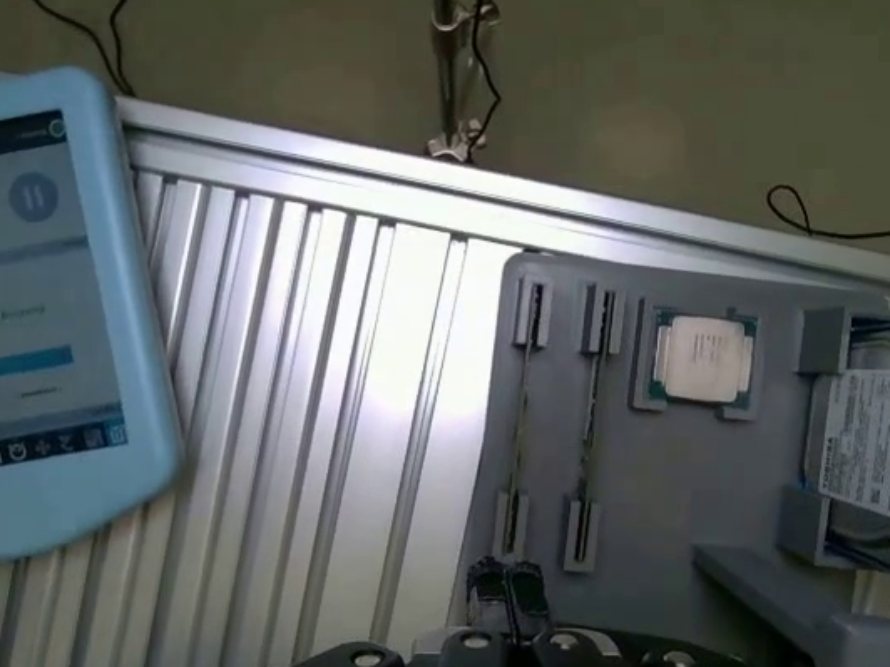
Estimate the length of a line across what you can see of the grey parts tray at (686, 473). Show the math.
Actual span ≈ 16.6 cm
Edge pixels: (487, 429), (798, 476)
Span in pixels = √((798 - 487)² + (476 - 429)²) = 315 px
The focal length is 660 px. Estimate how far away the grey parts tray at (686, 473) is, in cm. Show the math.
Distance = focal length · actual span / span in pixels = 660 · 16.6 / 315 = 34.8 cm
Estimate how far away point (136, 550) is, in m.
0.351
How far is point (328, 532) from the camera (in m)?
0.354
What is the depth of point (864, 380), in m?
0.295
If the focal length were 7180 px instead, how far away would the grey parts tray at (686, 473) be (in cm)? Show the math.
Distance = focal length · actual span / span in pixels = 7180 · 16.6 / 315 = 378.4 cm
